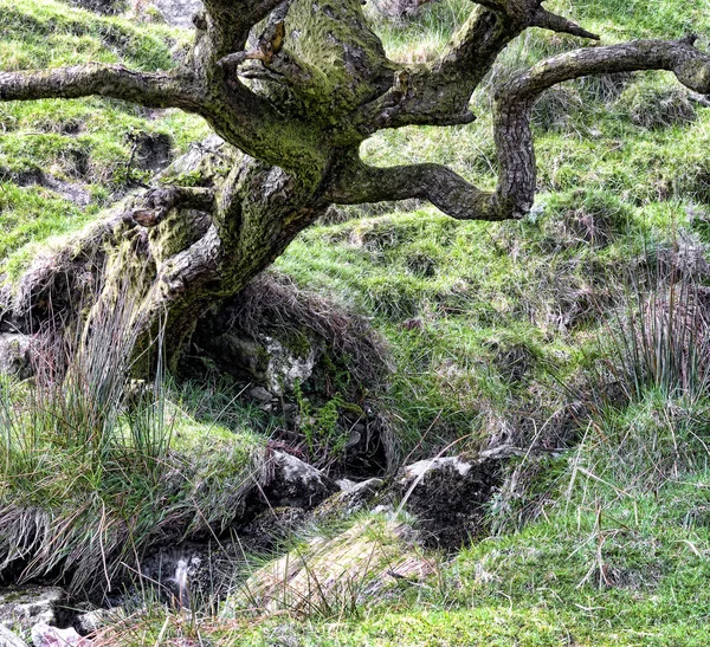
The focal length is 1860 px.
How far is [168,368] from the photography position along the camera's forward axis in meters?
10.9

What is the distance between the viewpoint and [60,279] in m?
11.7

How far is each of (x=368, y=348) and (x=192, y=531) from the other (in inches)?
139

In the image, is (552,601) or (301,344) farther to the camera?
(301,344)

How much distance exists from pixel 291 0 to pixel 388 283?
4.86m

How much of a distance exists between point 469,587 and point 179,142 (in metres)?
10.2

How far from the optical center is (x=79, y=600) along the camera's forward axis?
8.34 meters

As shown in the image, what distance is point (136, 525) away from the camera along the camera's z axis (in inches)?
336

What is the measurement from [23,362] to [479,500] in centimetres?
323

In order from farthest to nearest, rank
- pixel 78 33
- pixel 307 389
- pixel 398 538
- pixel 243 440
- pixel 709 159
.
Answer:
pixel 78 33, pixel 709 159, pixel 307 389, pixel 243 440, pixel 398 538

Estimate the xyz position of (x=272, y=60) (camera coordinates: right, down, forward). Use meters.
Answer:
(-0.35, -1.13, 7.98)

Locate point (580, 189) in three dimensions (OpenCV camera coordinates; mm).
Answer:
(1815, -1076, 14937)

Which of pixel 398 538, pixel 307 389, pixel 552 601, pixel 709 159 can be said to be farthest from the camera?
pixel 709 159

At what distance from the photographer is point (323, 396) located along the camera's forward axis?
11.8m

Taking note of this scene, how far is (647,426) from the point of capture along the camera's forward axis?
28.6 ft

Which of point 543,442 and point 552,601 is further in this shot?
point 543,442

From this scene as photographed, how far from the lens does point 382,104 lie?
9070mm

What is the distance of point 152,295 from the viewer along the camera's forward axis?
1048 centimetres

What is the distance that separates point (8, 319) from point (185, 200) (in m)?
2.35

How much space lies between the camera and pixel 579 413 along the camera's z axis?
32.8ft

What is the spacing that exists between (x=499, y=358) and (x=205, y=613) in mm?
5467

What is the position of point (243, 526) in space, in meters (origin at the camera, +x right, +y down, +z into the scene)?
(-0.56, 1.03, 9.37)

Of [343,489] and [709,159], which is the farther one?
[709,159]
